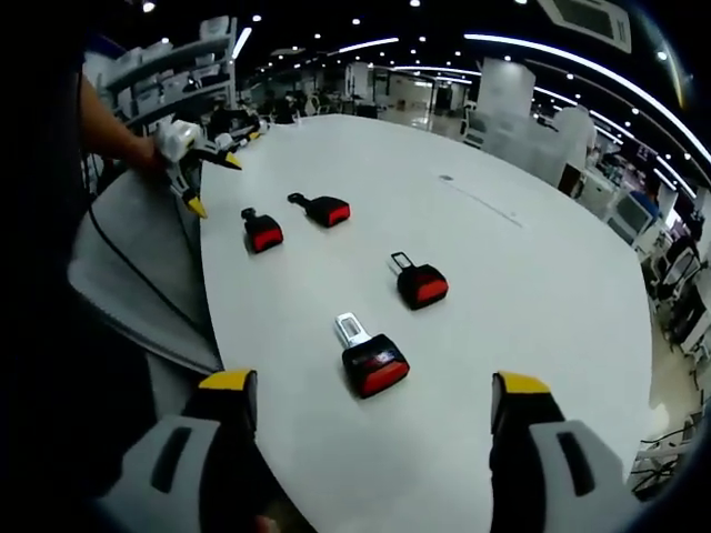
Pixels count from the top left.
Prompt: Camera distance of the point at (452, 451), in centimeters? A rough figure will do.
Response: 15 centimeters

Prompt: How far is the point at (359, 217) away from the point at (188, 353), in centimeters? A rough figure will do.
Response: 34 centimeters

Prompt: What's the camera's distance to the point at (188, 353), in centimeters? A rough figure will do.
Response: 17 centimeters

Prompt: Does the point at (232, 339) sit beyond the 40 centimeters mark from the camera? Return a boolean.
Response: false

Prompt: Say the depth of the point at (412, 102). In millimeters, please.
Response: 4355 millimeters

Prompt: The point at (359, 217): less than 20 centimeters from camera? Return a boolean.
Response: false

